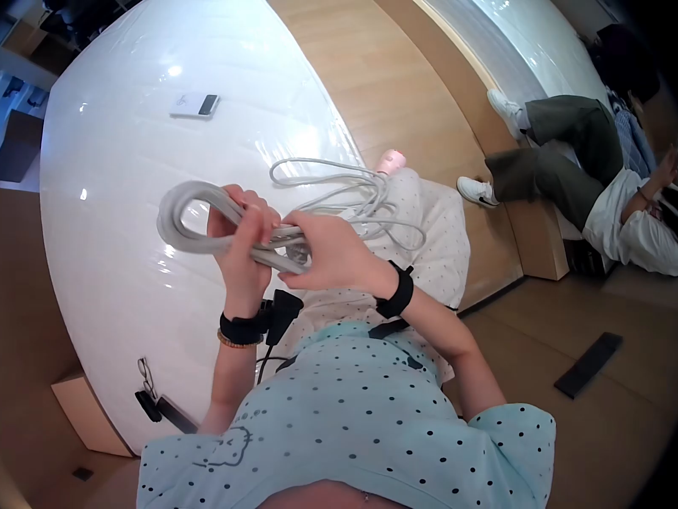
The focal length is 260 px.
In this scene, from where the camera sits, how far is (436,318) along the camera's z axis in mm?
318

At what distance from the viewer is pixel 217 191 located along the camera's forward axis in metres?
0.201

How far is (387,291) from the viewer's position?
29.1 cm

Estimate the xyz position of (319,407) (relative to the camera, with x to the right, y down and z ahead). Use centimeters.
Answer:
(-1.4, 13.4, 20.1)

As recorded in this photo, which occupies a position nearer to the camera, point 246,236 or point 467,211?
point 246,236

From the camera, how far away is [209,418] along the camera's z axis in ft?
0.855

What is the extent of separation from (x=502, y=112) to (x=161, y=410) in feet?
5.271

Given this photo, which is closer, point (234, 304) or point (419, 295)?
point (234, 304)

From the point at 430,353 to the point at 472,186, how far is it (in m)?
0.857

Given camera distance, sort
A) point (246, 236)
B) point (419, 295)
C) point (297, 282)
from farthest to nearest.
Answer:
1. point (419, 295)
2. point (297, 282)
3. point (246, 236)

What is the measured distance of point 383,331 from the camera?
40.2 cm

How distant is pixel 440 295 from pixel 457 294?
1.70 inches

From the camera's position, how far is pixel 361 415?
0.194 metres

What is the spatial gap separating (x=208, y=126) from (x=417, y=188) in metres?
0.510

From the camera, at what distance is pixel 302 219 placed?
0.944 feet

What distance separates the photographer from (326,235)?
284 millimetres

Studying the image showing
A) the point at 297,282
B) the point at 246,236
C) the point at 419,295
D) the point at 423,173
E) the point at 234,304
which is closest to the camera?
the point at 246,236

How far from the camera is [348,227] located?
31.1 centimetres

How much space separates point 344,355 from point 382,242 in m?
0.261

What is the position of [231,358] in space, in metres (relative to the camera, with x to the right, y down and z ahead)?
(-0.134, 0.132, 0.290)

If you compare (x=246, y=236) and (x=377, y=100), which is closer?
(x=246, y=236)

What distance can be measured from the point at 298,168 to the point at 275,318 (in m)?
0.344

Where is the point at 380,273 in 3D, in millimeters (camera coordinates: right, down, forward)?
(47, 22, 296)
